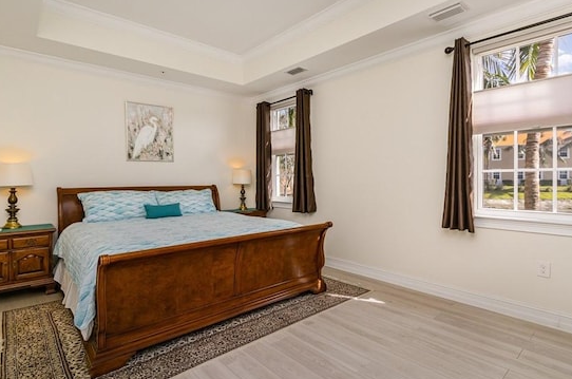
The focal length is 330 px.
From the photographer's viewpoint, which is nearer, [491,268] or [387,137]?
[491,268]

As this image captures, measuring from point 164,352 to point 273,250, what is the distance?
3.87ft

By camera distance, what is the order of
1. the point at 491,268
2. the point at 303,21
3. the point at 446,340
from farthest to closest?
the point at 303,21, the point at 491,268, the point at 446,340

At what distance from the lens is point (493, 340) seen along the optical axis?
2401 mm

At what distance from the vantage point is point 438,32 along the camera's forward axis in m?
3.15

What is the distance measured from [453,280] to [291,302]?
159 centimetres

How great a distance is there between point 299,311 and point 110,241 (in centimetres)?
165

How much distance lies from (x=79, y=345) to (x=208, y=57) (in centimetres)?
358

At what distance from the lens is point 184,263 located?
7.84 feet

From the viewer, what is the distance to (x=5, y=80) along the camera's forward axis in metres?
3.45

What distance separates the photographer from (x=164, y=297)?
7.57ft

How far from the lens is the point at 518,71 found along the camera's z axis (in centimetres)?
284

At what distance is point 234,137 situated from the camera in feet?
17.8

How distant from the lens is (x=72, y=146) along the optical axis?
12.7 feet

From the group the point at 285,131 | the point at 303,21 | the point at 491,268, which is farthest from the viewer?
the point at 285,131

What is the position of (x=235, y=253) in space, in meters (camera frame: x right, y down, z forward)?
(-0.41, 0.53, 2.69)

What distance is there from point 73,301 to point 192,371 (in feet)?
4.25

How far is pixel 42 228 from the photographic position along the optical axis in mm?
3324

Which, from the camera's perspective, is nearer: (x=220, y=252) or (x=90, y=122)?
(x=220, y=252)

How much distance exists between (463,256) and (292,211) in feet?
7.54

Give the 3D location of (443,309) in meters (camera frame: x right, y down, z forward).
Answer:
(1.41, 1.07, 2.94)

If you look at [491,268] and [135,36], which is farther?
[135,36]

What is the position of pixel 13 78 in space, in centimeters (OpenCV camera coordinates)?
(-294, -120, 349)
